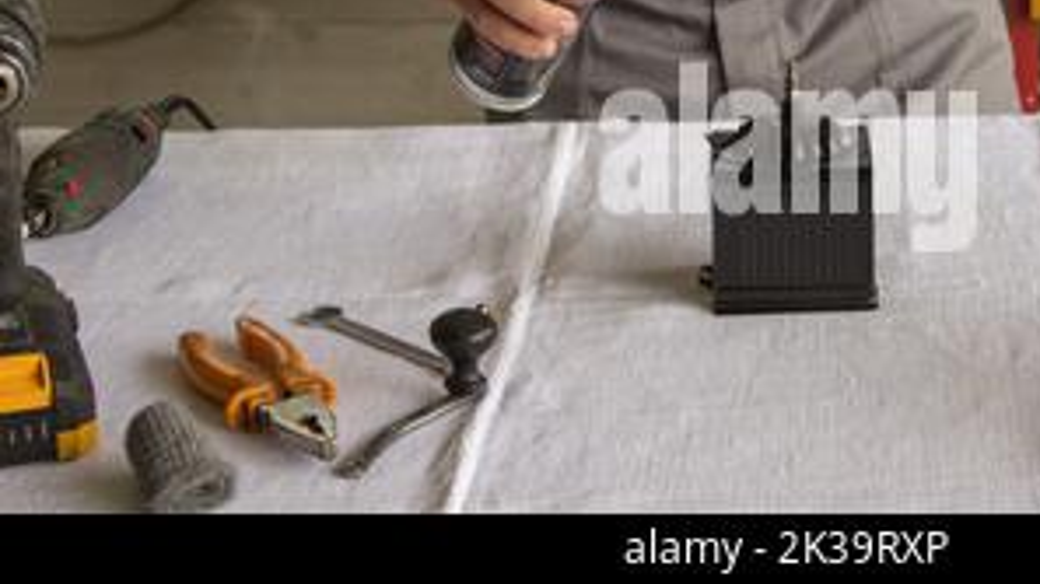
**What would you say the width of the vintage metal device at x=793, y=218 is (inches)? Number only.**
3.7

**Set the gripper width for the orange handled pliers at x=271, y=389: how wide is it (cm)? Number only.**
5.5

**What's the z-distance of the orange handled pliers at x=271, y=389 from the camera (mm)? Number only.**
2039

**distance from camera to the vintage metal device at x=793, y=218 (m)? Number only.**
2.156

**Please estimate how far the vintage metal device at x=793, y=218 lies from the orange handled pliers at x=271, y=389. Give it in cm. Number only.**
32.8

